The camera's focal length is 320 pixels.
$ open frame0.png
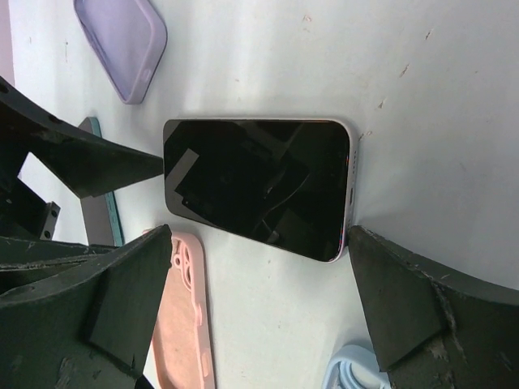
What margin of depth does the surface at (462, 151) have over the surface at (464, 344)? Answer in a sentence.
The surface at (462, 151) is 0.053 meters farther back.
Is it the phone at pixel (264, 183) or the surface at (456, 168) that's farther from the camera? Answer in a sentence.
The phone at pixel (264, 183) is more distant.
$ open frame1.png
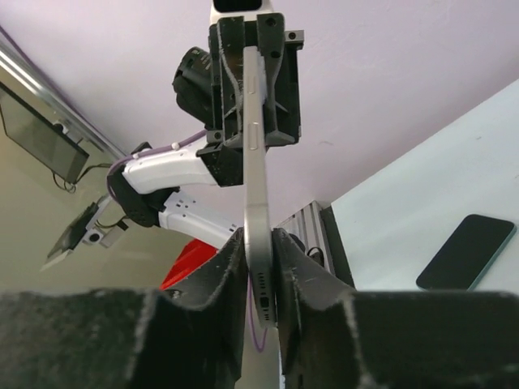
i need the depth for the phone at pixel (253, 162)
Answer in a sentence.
I'd say 0.115 meters.
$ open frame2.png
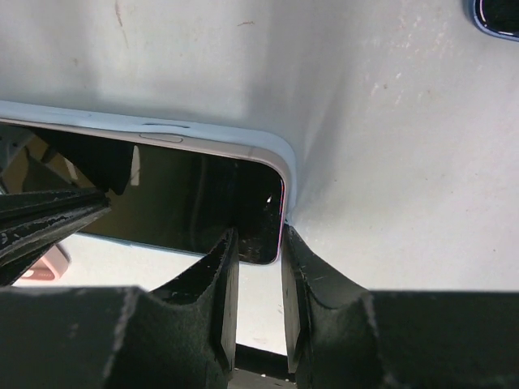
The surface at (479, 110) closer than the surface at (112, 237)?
yes
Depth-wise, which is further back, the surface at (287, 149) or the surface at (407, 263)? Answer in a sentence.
The surface at (407, 263) is further away.
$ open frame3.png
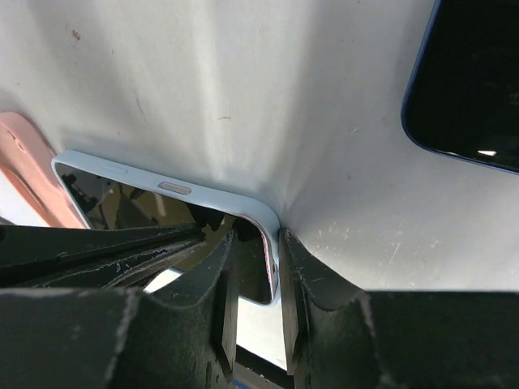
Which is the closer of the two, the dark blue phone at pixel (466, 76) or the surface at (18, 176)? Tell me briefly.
The dark blue phone at pixel (466, 76), it seems.
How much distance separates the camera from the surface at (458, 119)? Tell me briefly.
Maybe 0.075 meters.
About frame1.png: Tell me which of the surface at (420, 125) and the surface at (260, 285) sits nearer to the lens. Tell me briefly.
The surface at (260, 285).
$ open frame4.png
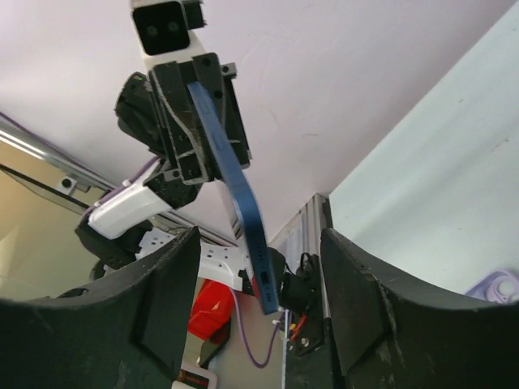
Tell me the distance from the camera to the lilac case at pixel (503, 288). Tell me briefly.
Roughly 0.311 meters.
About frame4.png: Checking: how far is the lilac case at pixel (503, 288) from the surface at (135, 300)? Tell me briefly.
Close to 0.371 meters.
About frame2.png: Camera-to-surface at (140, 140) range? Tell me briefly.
Maybe 0.123 meters.
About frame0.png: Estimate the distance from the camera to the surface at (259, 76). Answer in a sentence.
It's roughly 0.180 meters from the lens.
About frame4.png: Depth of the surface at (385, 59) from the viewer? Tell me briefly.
Roughly 0.632 meters.
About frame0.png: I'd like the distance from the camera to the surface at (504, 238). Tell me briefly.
Roughly 0.113 meters from the viewpoint.
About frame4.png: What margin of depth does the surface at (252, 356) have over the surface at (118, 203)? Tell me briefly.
Around 0.219 meters deeper.
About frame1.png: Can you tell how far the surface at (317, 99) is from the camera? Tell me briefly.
Roughly 0.727 meters from the viewpoint.
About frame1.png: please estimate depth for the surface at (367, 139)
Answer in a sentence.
That's 0.766 meters.
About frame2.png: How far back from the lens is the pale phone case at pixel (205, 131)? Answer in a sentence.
I'd estimate 0.125 meters.
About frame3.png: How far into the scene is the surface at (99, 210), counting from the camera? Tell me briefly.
Maybe 0.204 meters.
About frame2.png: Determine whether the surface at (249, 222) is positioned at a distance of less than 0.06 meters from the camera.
no
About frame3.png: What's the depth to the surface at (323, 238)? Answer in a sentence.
The surface at (323, 238) sits about 0.135 meters away.
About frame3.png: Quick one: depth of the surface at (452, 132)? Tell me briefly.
About 0.078 meters from the camera.
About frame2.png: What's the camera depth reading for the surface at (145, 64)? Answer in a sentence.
That's 0.116 meters.
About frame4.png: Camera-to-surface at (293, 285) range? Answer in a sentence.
Its depth is about 0.562 meters.
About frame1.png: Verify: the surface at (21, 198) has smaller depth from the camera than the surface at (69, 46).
no
